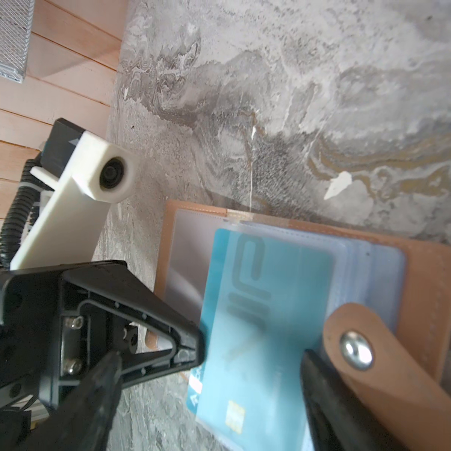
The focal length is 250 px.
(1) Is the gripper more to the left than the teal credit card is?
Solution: yes
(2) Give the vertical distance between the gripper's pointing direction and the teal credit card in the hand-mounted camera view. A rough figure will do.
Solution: Approximately 2 centimetres up.
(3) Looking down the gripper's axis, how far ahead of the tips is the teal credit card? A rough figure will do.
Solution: About 2 centimetres.
